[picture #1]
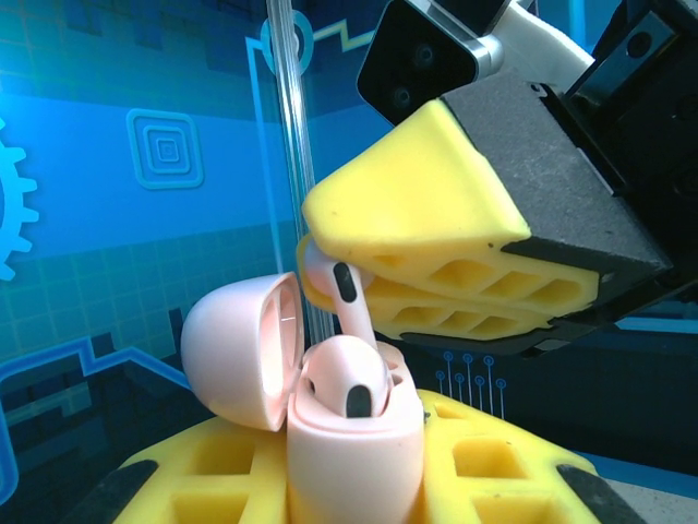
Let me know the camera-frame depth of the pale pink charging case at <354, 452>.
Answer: 5.3 cm
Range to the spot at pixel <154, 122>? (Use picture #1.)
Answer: 62.8 cm
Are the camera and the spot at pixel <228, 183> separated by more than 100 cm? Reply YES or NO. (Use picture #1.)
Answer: NO
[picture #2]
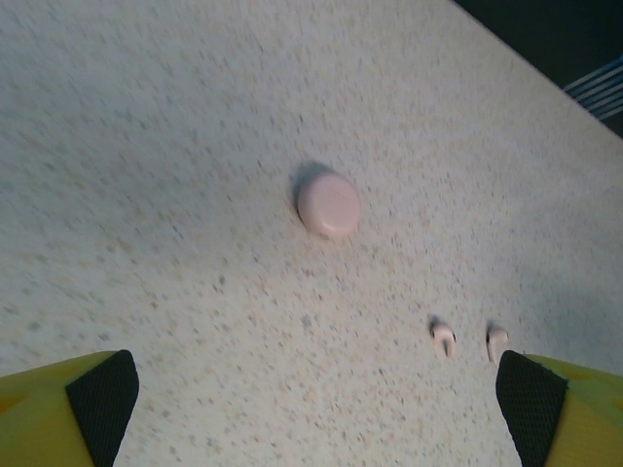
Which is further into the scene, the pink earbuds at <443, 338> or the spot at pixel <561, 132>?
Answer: the spot at pixel <561, 132>
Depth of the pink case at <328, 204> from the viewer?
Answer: 26.4 cm
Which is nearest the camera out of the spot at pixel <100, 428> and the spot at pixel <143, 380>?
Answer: the spot at pixel <100, 428>
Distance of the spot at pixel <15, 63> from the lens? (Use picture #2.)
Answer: 20.1 cm
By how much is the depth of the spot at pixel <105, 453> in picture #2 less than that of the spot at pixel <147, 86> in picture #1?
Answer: 53.7 cm
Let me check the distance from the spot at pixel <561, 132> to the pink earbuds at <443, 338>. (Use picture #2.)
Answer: 42.5 cm
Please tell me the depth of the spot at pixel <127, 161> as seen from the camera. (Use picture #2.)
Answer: 21.9 cm
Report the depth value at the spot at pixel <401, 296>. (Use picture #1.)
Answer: 9.3 cm
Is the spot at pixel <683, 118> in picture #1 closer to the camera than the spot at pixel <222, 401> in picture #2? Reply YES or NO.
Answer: YES
